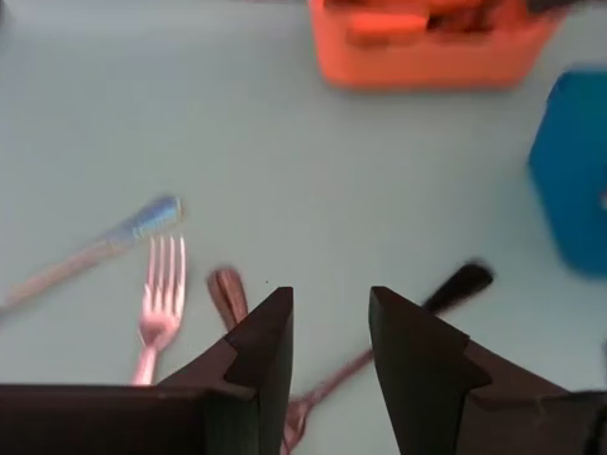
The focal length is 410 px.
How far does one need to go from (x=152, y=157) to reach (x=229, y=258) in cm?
11.6

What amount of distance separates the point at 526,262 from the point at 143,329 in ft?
0.78

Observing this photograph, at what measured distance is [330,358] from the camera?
22.7 centimetres

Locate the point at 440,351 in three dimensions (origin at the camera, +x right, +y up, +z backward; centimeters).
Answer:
(2.3, -2.1, -7.0)

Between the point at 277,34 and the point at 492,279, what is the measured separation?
0.31 m

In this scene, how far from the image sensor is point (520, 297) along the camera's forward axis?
0.25 metres

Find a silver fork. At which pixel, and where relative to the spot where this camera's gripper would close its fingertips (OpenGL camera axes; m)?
(161, 298), offset (-0.094, -0.024, -0.137)

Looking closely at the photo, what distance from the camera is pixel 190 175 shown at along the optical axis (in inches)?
12.07

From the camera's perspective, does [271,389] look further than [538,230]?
No

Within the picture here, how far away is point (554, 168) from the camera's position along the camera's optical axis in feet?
0.86

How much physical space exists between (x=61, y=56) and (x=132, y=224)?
0.786 ft

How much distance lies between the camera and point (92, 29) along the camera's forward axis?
0.42m

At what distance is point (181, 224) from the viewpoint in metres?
0.28

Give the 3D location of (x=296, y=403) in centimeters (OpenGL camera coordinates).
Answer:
(-0.4, -9.1, -21.0)

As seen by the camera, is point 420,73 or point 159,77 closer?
point 420,73

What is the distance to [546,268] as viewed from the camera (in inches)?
10.14

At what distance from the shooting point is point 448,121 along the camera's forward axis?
336 millimetres

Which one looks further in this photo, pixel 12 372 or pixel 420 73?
pixel 420 73

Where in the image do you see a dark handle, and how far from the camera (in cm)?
(458,281), 25.0 cm
